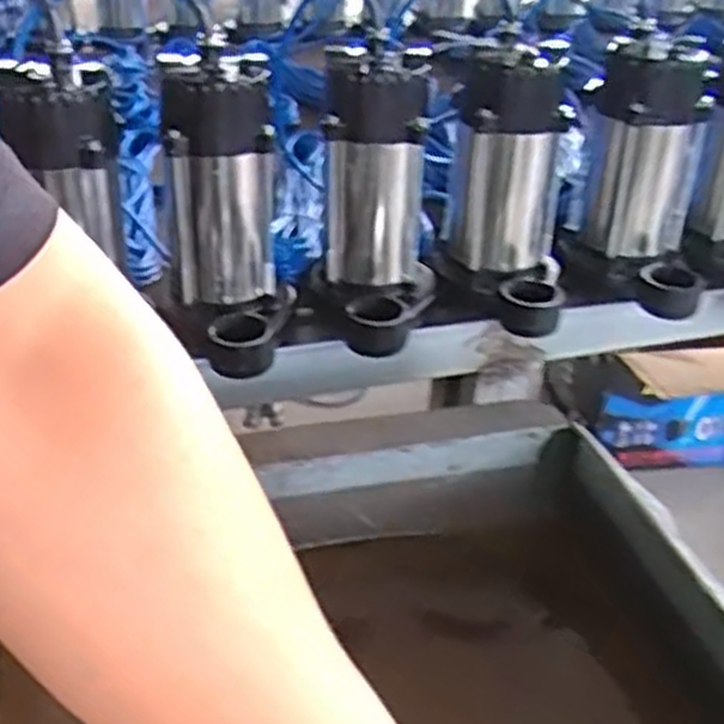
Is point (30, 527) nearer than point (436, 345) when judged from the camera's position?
Yes

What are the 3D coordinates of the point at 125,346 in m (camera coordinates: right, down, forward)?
(-0.071, -0.005, 0.270)

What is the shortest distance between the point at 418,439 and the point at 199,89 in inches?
12.83

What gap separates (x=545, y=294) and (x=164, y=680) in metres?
0.604

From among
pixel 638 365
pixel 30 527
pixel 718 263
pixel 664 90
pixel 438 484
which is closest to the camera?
pixel 30 527

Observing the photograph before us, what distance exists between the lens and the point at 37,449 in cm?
26.3

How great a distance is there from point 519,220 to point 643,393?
1.030 metres

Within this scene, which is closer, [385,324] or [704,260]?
[385,324]

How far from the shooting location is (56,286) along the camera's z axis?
10.33 inches

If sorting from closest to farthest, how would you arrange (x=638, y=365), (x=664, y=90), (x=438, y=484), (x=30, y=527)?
(x=30, y=527)
(x=438, y=484)
(x=664, y=90)
(x=638, y=365)

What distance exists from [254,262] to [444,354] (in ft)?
0.681

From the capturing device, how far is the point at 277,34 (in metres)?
1.765

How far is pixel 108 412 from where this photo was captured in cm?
26.6

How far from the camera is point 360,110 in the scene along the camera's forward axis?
75.4 centimetres

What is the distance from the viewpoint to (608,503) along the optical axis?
0.696 metres

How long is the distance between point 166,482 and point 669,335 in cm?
73.8

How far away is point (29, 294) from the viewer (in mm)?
257

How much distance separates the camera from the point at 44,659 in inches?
11.34

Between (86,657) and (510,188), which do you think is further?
(510,188)

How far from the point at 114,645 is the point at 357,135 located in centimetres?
57.0

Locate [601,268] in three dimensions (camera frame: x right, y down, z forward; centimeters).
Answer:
(23.6, -9.3, 90.1)

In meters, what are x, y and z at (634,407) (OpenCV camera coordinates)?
(0.554, 0.091, 1.874)

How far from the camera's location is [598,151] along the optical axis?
0.931m
